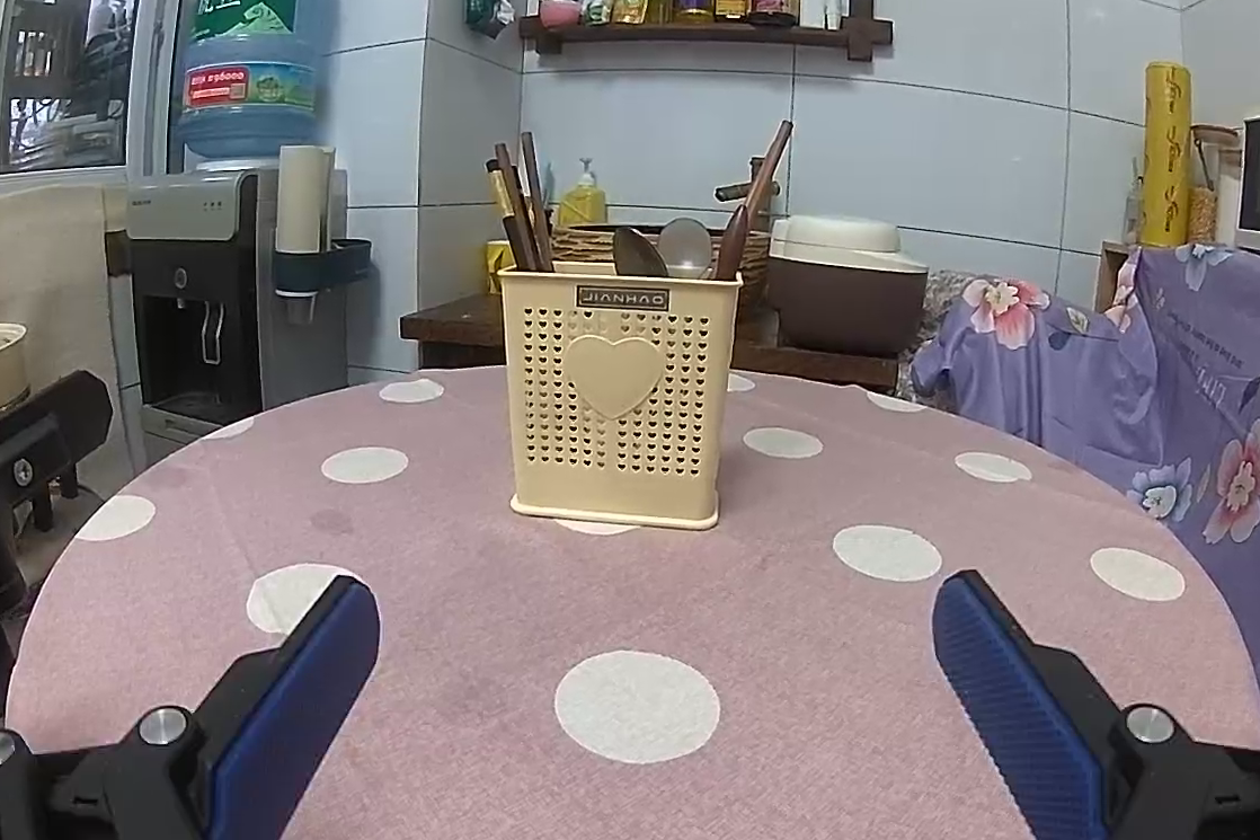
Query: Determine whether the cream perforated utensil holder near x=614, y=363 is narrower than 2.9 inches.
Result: no
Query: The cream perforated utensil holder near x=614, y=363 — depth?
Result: 40.5 centimeters
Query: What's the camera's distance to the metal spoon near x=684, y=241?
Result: 44.3 centimeters
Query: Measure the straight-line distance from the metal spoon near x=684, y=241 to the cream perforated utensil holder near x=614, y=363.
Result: 9.8 centimeters
